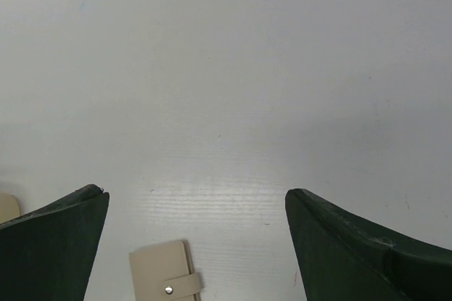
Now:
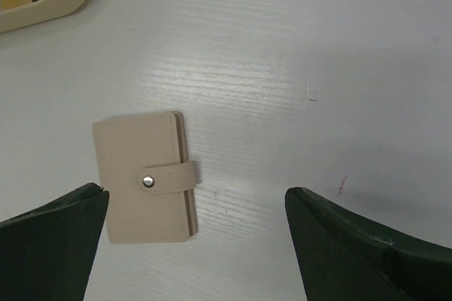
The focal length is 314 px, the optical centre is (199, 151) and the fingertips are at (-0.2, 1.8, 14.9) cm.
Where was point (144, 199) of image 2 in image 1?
out of view
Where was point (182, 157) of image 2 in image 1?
[190, 270]
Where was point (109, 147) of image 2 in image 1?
[140, 268]
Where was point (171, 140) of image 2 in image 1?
[182, 259]
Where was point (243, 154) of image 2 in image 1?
[230, 264]
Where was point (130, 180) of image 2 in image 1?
[156, 290]
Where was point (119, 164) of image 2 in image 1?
[148, 280]
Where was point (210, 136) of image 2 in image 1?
[207, 254]
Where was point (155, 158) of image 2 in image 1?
[172, 273]
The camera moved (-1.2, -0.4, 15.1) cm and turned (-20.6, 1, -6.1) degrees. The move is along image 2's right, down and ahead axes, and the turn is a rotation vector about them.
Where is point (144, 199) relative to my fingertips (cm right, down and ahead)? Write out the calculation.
Match in image 1: out of view, so can't triangulate
Depth by eye ≈ 25.9 cm
Right of the camera = (x - centre x) × depth / focal length = (144 - 199) × 25.9 / 314 = -4.5 cm
Down from the camera = (y - centre y) × depth / focal length = (199 - 151) × 25.9 / 314 = 4.0 cm
Offset = (right, down, depth) - fingertips = (-4.5, 4.0, 25.9) - (-0.2, 1.8, 14.9) = (-4.3, 2.2, 11.0) cm
Is that point where the fingertips would close? no
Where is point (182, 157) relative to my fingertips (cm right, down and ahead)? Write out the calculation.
Match in image 1: (190, 270)
Lens distortion: small
With the camera's turn undone = (190, 270) rotated by (20.6, -1, 6.1) degrees = (179, 150)
Parallax in y = 150 - 157 = -7 px, too small to triangulate
Depth by eye ≈ 25.4 cm
Right of the camera = (x - centre x) × depth / focal length = (182 - 199) × 25.4 / 314 = -1.4 cm
Down from the camera = (y - centre y) × depth / focal length = (157 - 151) × 25.4 / 314 = 0.5 cm
Offset = (right, down, depth) - fingertips = (-1.4, 0.5, 25.4) - (-0.2, 1.8, 14.9) = (-1.2, -1.3, 10.5) cm
Is that point where the fingertips would close? no
